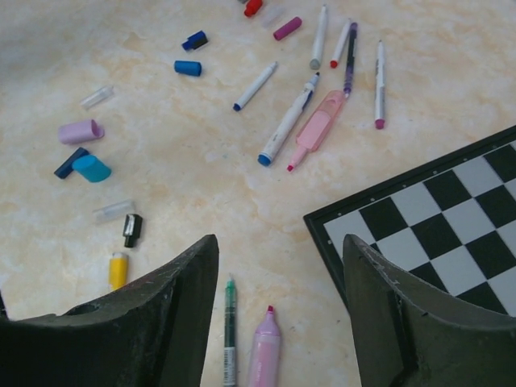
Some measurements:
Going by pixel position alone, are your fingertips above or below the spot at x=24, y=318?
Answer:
Above.
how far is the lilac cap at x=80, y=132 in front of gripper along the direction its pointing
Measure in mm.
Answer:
Approximately 226 mm.
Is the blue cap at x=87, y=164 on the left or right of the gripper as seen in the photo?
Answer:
Left.
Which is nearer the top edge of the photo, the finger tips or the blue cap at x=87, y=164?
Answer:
The blue cap at x=87, y=164.
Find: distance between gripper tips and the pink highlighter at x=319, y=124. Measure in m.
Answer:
Approximately 0.259 m.
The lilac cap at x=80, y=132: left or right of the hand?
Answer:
Left.
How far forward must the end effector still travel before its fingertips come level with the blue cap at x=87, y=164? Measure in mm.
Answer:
Approximately 175 mm.
